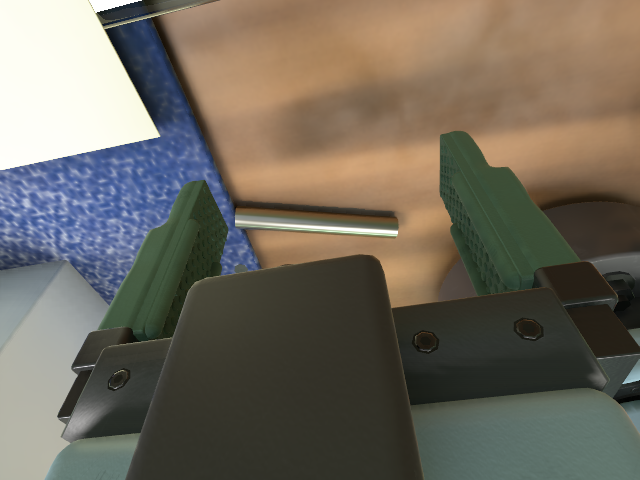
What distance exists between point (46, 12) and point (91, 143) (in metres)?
0.055

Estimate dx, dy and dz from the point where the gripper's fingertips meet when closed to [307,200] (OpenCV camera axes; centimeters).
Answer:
(-1.0, -0.2, 7.4)

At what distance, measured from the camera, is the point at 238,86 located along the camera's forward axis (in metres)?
0.184

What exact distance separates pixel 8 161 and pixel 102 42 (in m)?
0.086

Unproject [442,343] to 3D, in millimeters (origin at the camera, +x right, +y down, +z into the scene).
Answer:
(22, 19, 66)

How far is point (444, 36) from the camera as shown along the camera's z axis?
170 millimetres

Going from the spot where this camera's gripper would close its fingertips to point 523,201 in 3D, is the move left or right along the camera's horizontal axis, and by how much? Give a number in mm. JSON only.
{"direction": "right", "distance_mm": 55}

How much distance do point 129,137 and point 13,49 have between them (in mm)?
52

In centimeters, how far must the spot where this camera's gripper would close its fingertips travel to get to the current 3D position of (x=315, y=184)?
6.7

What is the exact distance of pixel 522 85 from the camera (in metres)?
0.185

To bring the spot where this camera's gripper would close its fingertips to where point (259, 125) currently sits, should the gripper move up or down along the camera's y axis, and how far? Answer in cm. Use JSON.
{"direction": "up", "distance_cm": 3.8}

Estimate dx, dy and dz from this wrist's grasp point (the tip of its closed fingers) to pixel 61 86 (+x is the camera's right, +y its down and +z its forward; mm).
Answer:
(-114, -44, 5)

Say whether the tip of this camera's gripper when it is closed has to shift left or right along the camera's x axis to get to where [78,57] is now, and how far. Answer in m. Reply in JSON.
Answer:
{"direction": "left", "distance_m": 0.102}

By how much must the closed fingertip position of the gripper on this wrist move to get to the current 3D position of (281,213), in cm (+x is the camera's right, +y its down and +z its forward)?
(-2.5, 0.7, 6.9)

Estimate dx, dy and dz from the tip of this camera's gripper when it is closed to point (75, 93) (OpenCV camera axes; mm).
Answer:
(-109, -42, 7)

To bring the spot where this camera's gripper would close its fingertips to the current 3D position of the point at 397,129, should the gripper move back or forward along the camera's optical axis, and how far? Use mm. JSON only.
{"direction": "forward", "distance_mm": 43}

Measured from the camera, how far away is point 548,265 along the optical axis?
85 mm

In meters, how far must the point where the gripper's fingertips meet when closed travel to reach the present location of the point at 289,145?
0.060

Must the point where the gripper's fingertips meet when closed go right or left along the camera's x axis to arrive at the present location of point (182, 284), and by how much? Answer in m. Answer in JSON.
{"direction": "left", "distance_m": 0.046}

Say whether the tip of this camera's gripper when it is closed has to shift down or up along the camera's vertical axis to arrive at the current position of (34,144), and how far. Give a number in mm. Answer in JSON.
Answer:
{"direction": "up", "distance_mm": 23}
